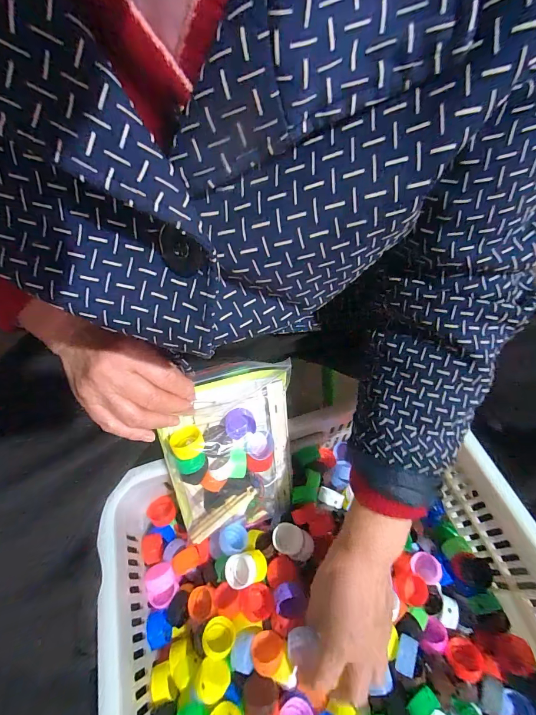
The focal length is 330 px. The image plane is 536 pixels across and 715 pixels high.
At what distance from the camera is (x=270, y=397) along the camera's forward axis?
14.03 inches

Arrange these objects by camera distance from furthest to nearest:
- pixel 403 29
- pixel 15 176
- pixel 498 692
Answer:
pixel 498 692 > pixel 15 176 > pixel 403 29

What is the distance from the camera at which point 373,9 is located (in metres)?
0.12

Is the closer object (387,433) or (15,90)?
(15,90)

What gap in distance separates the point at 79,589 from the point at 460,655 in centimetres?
38.9

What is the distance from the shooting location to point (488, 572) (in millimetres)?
393

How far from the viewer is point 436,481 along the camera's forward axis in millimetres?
275

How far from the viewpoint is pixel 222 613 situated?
35.2 cm

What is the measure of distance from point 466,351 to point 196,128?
8.84 inches

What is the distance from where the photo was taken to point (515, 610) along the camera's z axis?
362mm

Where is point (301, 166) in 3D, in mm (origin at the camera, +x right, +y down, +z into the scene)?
(15, -86, 149)

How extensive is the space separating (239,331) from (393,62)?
0.14 m

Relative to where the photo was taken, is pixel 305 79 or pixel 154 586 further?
pixel 154 586

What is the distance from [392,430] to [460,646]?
0.28 meters

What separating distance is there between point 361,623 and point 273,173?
0.35 metres

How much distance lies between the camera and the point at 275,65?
11.9 centimetres

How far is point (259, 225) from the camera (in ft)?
0.52

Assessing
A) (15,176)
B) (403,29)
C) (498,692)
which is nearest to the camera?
(403,29)

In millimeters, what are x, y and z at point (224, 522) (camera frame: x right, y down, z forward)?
(-51, 193, 388)

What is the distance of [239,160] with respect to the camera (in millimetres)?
145

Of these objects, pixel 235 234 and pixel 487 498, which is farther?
pixel 487 498

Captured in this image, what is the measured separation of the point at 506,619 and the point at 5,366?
57.7 centimetres

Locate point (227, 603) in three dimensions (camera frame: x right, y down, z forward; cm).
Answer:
(-4.3, 26.6, 35.7)
